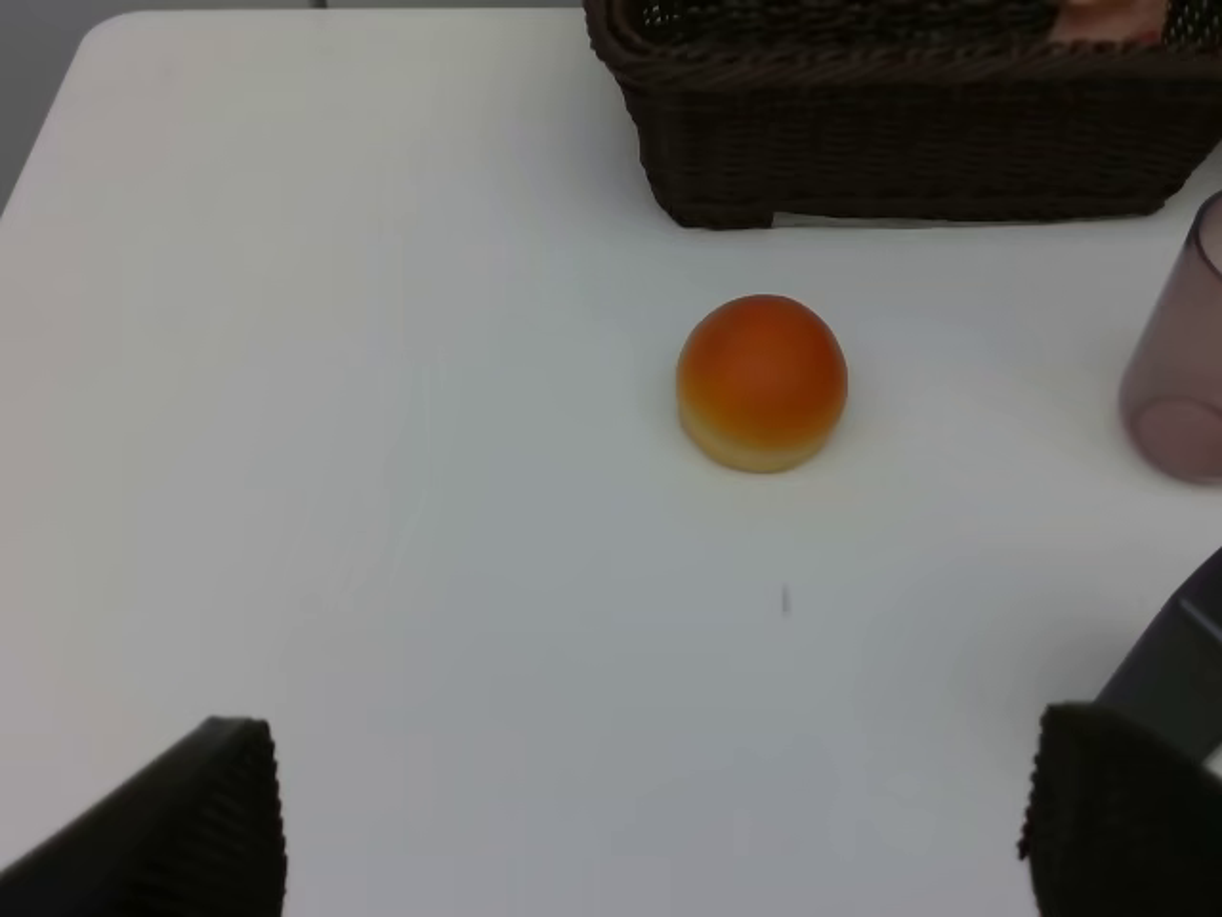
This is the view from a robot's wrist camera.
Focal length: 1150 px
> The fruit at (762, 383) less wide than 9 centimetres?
Yes.
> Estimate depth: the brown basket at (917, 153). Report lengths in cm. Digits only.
48.3
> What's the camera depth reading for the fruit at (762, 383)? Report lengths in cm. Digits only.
42.4
